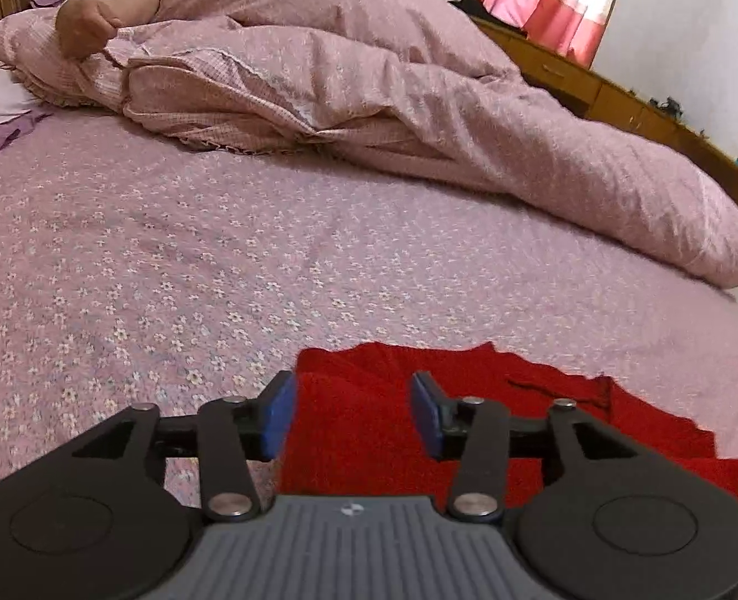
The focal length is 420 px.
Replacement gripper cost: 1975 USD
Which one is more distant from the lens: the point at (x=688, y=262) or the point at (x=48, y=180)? The point at (x=688, y=262).
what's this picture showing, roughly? A gripper's view over a bed with a floral sheet, a red cloth just ahead of the jaws and a bunched-up pink duvet behind, with someone's hand resting on it.
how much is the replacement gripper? The replacement gripper costs 1975 USD.
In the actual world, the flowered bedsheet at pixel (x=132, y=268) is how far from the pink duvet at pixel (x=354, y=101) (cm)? 37.9cm.
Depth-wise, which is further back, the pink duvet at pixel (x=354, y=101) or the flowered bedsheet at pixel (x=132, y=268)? The pink duvet.
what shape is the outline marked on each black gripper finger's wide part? Oval, roughly a circle
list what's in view Gripper, red cloth, floral bedsheet, pink duvet, a person's hand, wooden furniture, a curtain and a wall.
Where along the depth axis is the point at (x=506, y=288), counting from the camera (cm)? 47.4cm.
